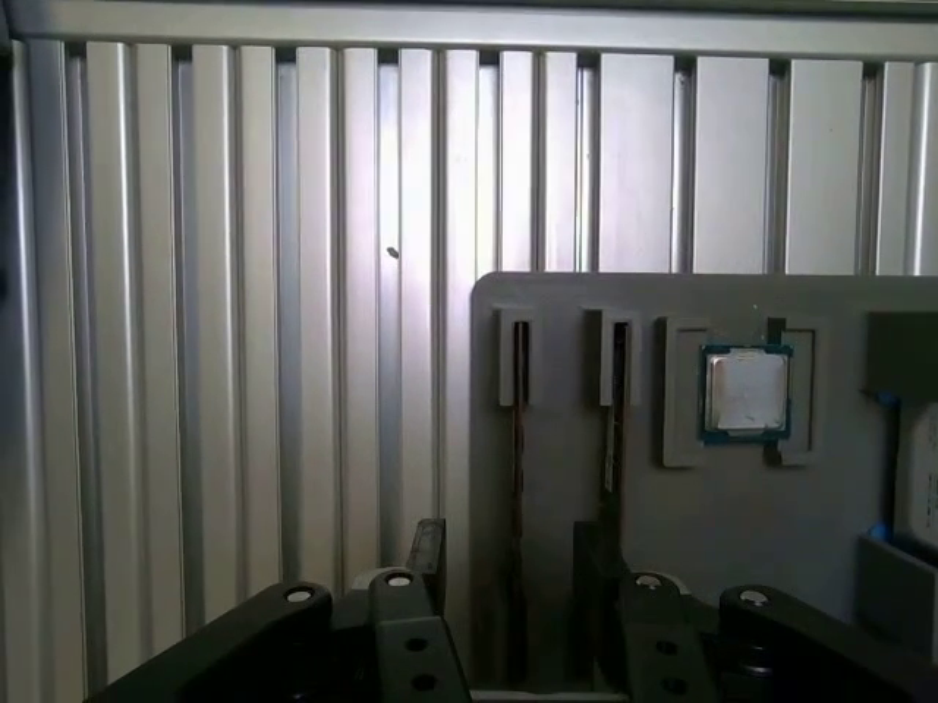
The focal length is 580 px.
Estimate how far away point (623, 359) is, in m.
0.22
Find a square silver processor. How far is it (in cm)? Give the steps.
Location: (748, 380)
Edge pixels: (746, 349), (746, 432)
Size in the image = 432 − 349 = 83 px
Real size ≈ 3.2 cm
Depth = focal length × real size ÷ size in the image = 580 × 3.2 ÷ 83 = 22.4 cm
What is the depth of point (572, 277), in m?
0.23
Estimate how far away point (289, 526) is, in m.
0.24
